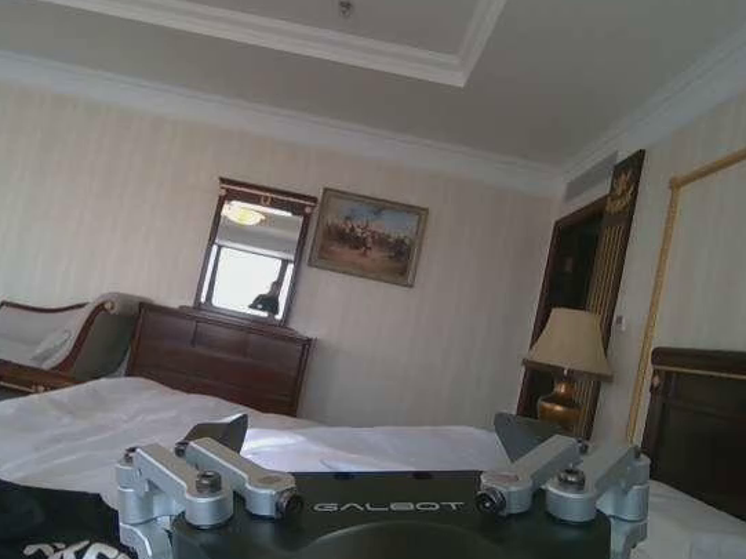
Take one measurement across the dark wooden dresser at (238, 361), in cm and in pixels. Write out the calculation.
Real size: about 109.6 cm
Endpoints: (135, 338), (304, 376)
Size in the image = sqrt((304 - 135)^2 + (376 - 338)^2) = 173 px
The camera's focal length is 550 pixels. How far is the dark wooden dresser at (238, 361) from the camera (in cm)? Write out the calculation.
Distance from the camera = focal length * real size / size in the image = 550 * 109.6 / 173 = 348.4 cm
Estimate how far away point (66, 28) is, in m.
3.299
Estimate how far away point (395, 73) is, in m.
3.047
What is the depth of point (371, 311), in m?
3.872
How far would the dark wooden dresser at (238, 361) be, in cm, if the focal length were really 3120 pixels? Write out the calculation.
Distance from the camera = focal length * real size / size in the image = 3120 * 109.6 / 173 = 1976.6 cm
